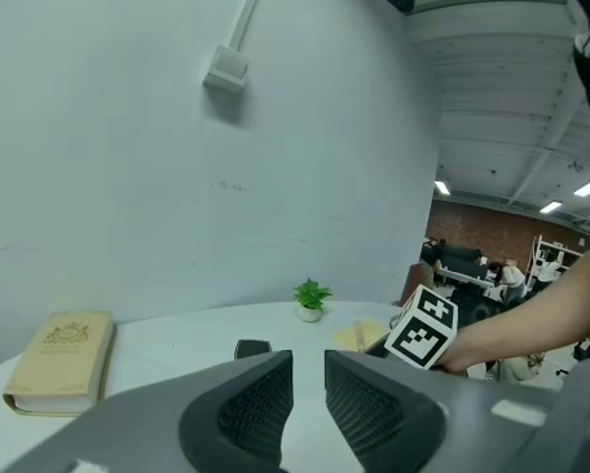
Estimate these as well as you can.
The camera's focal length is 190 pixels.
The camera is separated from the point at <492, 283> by eight feet.
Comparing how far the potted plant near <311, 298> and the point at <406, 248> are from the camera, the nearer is the potted plant near <311, 298>.
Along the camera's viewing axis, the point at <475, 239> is thirteen feet out.
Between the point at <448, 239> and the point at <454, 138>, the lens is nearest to the point at <454, 138>.
